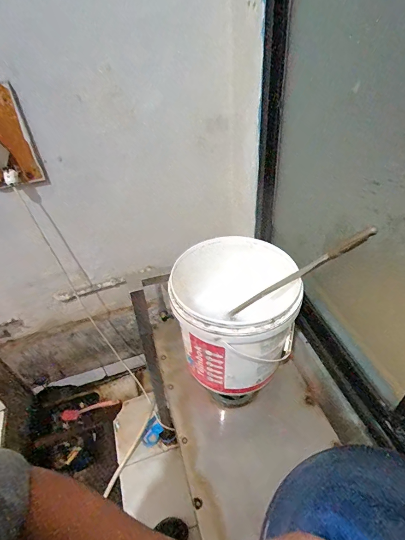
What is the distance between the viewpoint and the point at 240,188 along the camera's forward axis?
1.428 meters

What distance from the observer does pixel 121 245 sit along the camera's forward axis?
132.8cm

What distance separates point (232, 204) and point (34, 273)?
0.857m

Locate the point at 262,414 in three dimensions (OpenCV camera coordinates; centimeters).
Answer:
(15.4, 37.3, 85.1)

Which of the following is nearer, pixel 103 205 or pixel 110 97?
pixel 110 97

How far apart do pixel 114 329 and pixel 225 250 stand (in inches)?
32.80

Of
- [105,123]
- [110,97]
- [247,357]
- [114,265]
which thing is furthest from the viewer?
[114,265]

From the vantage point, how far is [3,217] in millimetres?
1083

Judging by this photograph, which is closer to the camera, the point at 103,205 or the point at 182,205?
the point at 103,205

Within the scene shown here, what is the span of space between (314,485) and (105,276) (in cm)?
99.6

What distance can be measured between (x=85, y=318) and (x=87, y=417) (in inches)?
22.29

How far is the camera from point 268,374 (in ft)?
2.749

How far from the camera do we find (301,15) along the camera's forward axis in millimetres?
754

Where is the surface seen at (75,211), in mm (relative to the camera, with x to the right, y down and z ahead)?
(-458, -213, 1193)

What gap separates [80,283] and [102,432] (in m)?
0.790

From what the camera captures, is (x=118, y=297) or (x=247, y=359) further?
(x=118, y=297)

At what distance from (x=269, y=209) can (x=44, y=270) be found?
0.877 meters

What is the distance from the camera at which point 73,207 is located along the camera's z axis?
46.38 inches

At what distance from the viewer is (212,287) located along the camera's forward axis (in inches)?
37.32

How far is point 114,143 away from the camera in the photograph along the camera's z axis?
3.543 ft

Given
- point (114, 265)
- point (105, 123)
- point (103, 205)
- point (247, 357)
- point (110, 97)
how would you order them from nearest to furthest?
point (247, 357) < point (110, 97) < point (105, 123) < point (103, 205) < point (114, 265)

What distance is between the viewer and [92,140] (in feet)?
3.426

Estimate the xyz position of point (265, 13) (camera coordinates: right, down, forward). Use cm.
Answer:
(15.3, -62.9, 80.8)
